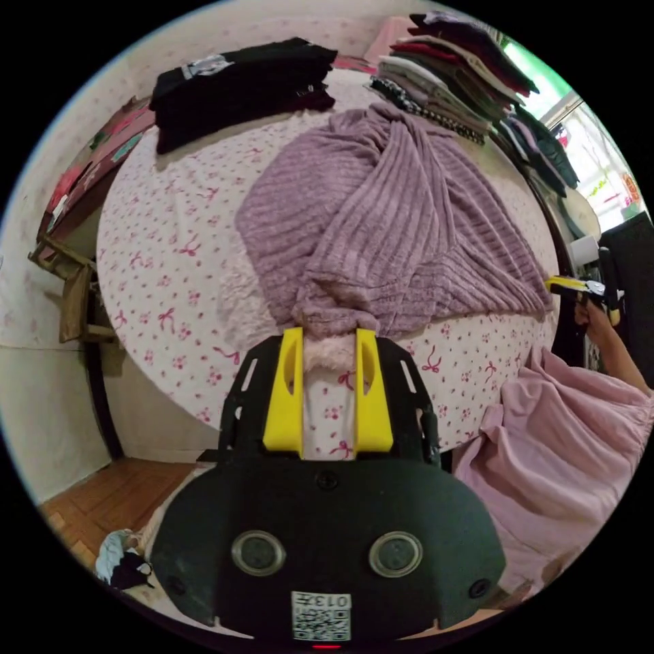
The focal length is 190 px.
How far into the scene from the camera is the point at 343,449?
189 mm

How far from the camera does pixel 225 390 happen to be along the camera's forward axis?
0.18 metres

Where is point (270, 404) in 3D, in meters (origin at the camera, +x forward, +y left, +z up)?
(0.075, 0.025, -0.030)

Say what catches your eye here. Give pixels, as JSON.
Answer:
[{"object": "folded black garment", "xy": [238, 75]}, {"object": "purple sweater", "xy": [387, 225]}]

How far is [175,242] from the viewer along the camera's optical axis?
0.18m

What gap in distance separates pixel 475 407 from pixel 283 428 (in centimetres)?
28.0

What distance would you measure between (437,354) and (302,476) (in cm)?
21.6

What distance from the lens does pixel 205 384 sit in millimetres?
176

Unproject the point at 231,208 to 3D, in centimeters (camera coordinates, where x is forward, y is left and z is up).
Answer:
(19.6, 12.4, 15.8)

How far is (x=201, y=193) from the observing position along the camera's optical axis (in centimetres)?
19.2

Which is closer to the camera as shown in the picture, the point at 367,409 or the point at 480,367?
the point at 367,409

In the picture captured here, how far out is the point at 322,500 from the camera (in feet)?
0.13

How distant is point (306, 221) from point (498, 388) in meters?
0.36

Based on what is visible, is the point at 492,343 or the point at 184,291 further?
the point at 492,343

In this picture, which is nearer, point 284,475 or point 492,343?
point 284,475

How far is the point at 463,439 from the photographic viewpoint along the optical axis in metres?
0.21

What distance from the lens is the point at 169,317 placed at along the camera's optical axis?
17.6 centimetres

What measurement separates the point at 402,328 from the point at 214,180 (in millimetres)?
328
